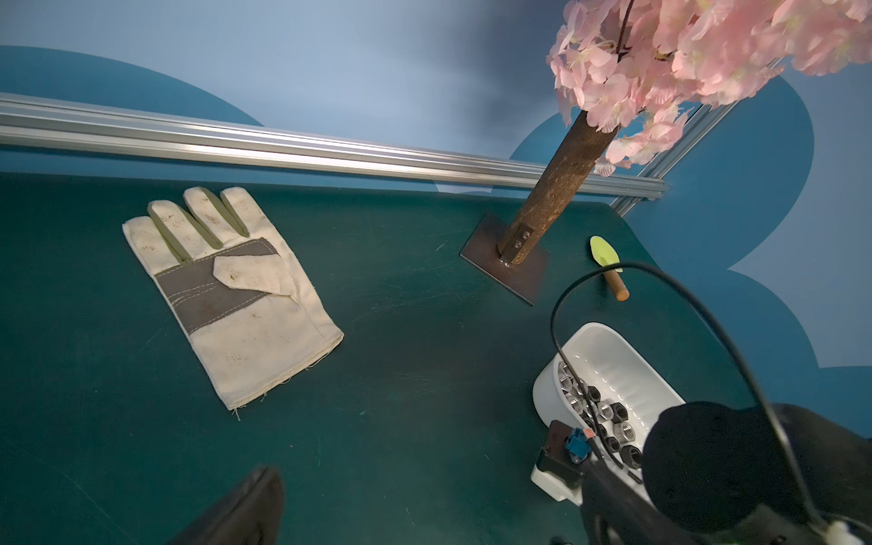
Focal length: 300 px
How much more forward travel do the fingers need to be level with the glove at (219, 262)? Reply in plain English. Only counting the approach direction, the glove is forward of the fingertip plane by 24.8 cm.
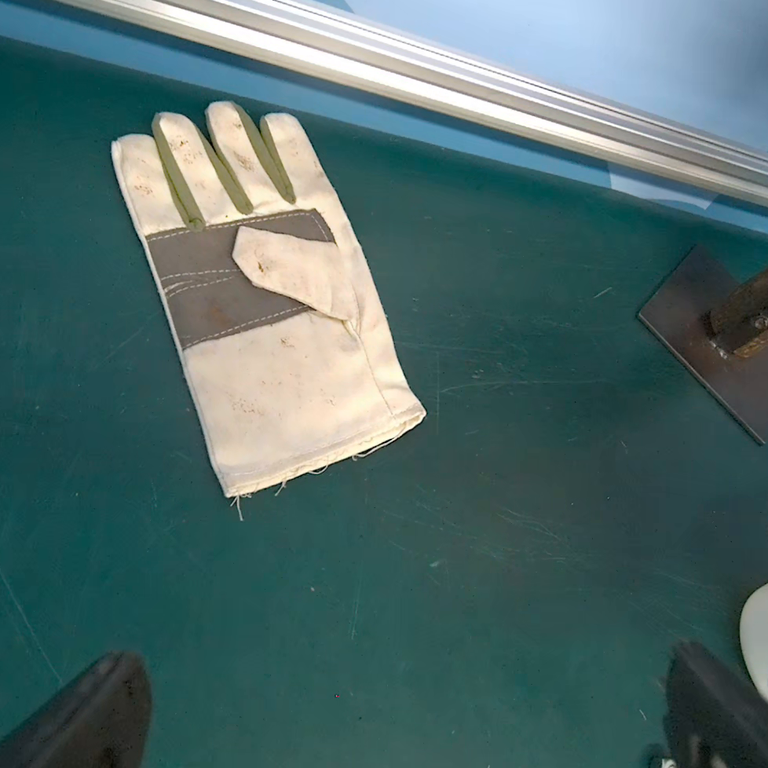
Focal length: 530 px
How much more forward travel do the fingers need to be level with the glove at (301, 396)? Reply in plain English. Only counting the approach direction, the glove is forward of the fingertip plane by 19.9 cm.
